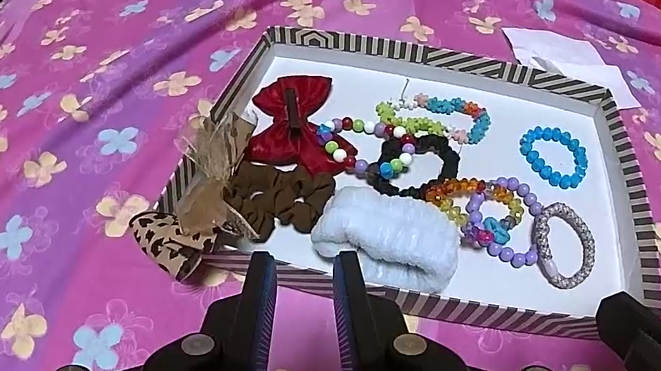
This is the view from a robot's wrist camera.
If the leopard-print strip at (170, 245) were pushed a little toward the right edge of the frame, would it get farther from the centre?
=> No
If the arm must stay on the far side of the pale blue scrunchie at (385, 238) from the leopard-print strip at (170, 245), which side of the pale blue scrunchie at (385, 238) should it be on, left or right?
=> Right
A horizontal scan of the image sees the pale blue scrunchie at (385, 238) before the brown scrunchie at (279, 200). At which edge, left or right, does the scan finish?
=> Left
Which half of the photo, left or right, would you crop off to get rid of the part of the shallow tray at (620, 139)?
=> Right
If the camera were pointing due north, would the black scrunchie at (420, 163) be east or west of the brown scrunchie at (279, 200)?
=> East
